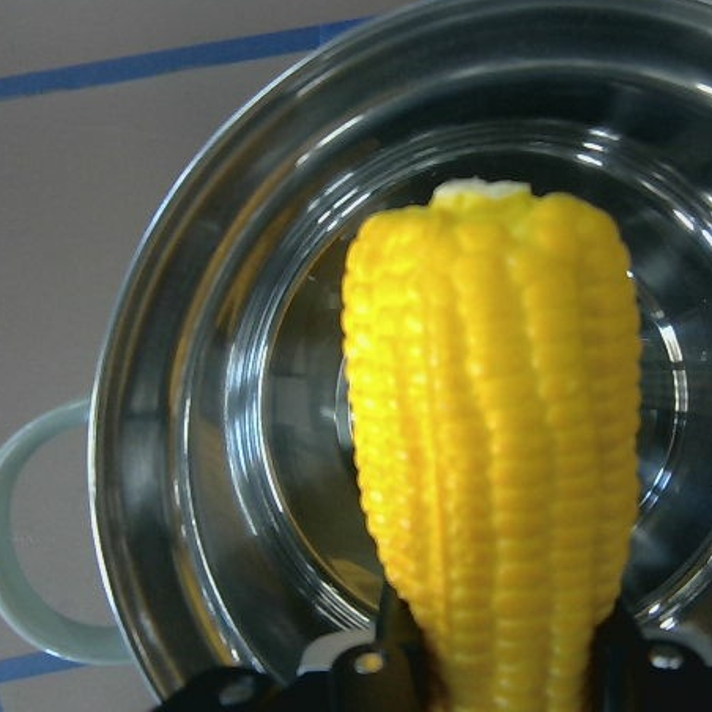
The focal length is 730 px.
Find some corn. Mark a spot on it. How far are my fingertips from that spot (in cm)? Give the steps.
Where the fingertips would meet: at (493, 598), depth ≈ 16.0 cm
Corn: at (490, 318), depth ≈ 11.0 cm
Forward = object depth − fingertip depth = 11.0 − 16.0 = -5.0 cm
Right of the fingertips ≈ -0.4 cm
Down from the fingertips ≈ -6.1 cm
Distance = √(forward² + right² + down²) = √((-5.0)² + (-0.4)² + (-6.1)²) = 7.9 cm
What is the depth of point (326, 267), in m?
0.250
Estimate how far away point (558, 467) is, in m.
0.114
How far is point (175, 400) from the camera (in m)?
0.189
